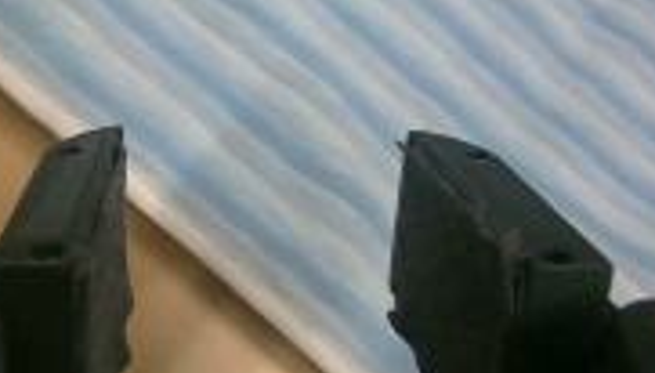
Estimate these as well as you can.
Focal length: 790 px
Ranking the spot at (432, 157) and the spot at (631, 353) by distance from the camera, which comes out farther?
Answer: the spot at (432, 157)
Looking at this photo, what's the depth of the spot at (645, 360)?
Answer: roughly 72 mm
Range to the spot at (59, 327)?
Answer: roughly 71 mm
